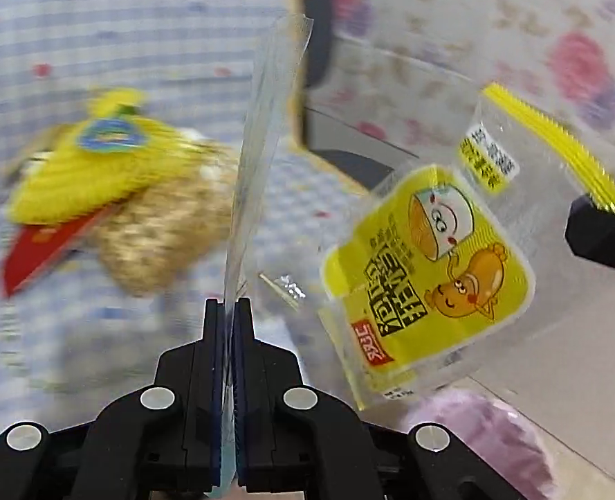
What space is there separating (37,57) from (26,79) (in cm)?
2.9

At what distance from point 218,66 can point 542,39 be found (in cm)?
52.3

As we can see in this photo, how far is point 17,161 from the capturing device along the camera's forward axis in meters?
0.419

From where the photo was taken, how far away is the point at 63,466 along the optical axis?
2.33 inches

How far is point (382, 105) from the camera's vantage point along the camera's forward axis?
829mm

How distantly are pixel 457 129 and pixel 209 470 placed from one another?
2.553 ft

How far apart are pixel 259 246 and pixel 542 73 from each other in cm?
54.5

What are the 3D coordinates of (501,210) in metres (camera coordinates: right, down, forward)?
(0.075, -0.013, 0.152)

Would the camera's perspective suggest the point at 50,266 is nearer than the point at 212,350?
No

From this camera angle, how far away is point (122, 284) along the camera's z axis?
1.082 feet

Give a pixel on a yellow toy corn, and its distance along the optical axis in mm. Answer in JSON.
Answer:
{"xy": [89, 172], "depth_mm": 312}

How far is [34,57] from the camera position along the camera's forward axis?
375 millimetres

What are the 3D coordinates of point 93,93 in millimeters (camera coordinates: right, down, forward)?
(-254, -187, 441)

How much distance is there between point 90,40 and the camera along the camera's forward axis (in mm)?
413

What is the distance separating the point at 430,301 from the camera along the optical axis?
0.173m

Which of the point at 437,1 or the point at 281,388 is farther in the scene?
the point at 437,1

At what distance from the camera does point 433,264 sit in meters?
0.172

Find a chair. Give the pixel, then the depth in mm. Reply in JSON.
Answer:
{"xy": [54, 26], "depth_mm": 377}

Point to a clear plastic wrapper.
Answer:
(263, 151)

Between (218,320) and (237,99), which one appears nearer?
(218,320)
